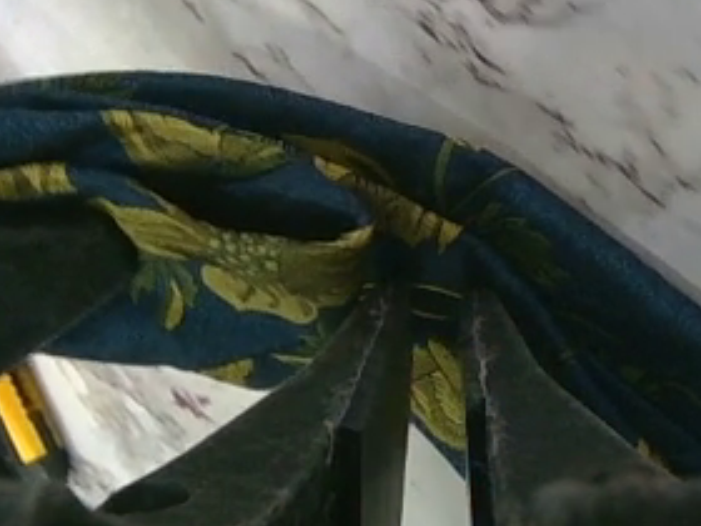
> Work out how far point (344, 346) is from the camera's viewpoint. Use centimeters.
11.8 centimeters
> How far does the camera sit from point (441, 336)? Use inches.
6.0 inches
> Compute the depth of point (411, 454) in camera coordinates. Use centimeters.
17.9 centimeters
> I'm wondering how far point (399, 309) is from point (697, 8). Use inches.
2.3 inches
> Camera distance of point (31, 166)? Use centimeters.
12.7 centimeters
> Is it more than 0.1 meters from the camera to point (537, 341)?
yes
